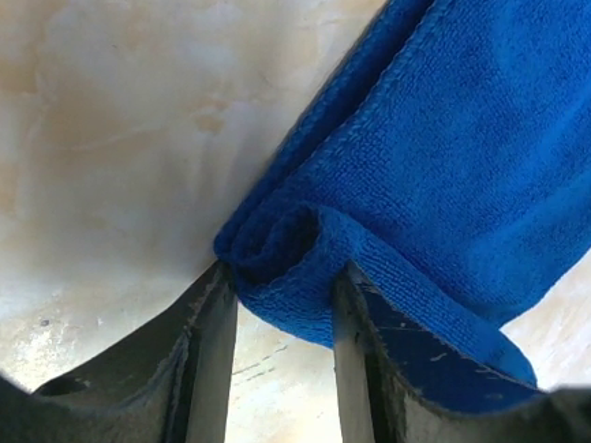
The range from the camera to the blue cloth at pixel [578, 8] is 165 mm.
In the left-right direction, the blue cloth at pixel [578, 8] is displaced from the claw by 84 mm to the right.
